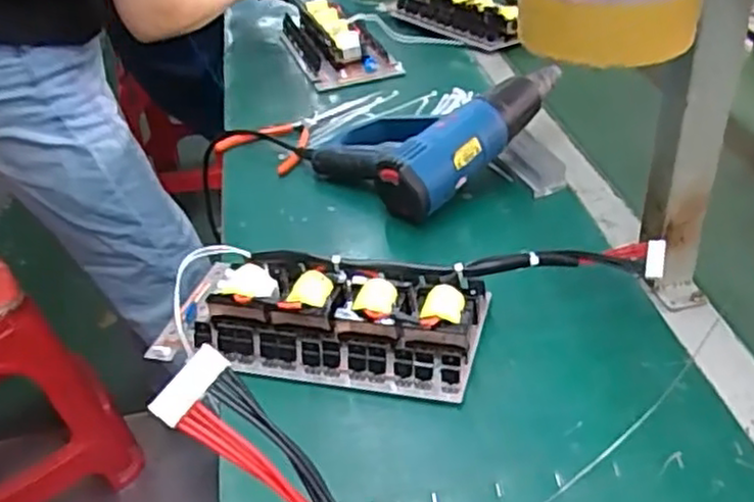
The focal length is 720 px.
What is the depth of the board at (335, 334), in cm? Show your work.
Edge pixels: (175, 295), (479, 339)
True size: about 27.0 cm
Size in the image = sqrt((479 - 175)^2 + (339 - 295)^2) = 307 px
Distance = focal length * true size / size in the image = 720 * 27.0 / 307 = 63.3 cm
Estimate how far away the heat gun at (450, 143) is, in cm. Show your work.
Edge pixels: (308, 153), (561, 74)
True size: about 32.1 cm
Size in the image = sqrt((561 - 308)^2 + (153 - 74)^2) = 265 px
Distance = focal length * true size / size in the image = 720 * 32.1 / 265 = 87.2 cm
